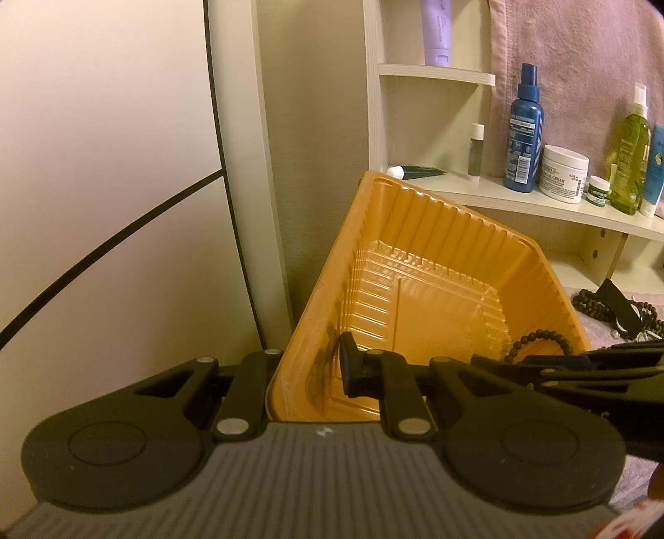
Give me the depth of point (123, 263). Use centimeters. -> 26 centimeters or so.
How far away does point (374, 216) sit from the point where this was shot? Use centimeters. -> I'd say 30 centimeters.
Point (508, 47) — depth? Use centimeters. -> Roughly 25 centimeters from the viewpoint.
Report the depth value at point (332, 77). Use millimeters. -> About 361 millimeters.
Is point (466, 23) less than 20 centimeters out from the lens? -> no
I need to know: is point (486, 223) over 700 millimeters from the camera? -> no
